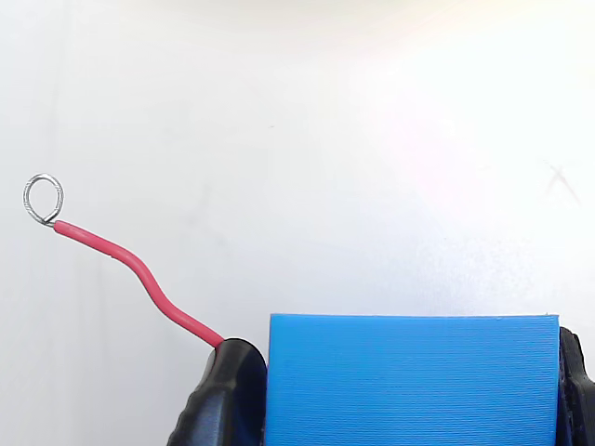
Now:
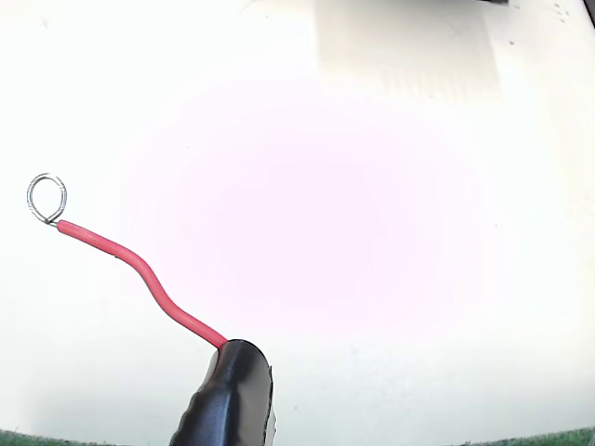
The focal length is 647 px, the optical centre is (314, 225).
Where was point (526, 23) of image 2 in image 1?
out of view
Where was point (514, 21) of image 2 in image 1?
out of view
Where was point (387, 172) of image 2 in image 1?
out of view
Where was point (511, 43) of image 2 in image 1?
out of view
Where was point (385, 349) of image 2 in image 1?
out of view
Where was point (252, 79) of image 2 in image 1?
out of view
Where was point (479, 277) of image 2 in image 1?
out of view
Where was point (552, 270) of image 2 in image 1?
out of view
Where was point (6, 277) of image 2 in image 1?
out of view
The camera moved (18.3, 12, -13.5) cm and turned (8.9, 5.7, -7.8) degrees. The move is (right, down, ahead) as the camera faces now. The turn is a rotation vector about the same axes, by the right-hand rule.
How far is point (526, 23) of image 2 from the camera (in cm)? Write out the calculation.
Match in image 1: out of view, so can't triangulate
Depth by eye ≈ 32.3 cm
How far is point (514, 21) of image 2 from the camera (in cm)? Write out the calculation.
Match in image 1: out of view, so can't triangulate
Depth by eye ≈ 32.3 cm
